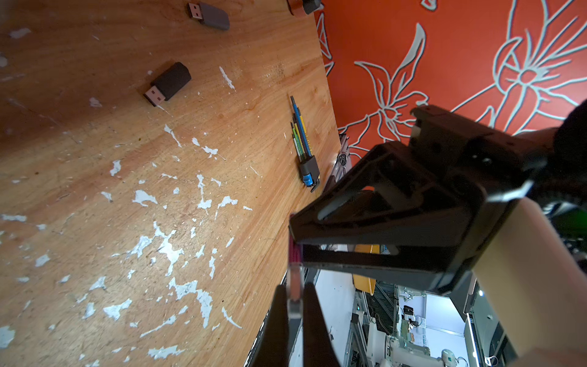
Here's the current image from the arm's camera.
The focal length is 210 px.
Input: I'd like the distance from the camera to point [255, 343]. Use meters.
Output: Close to 0.290 m.
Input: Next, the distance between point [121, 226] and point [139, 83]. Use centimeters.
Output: They're about 10.9 cm apart.
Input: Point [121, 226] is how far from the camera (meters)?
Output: Estimated at 0.159 m.
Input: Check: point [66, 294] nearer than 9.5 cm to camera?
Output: no
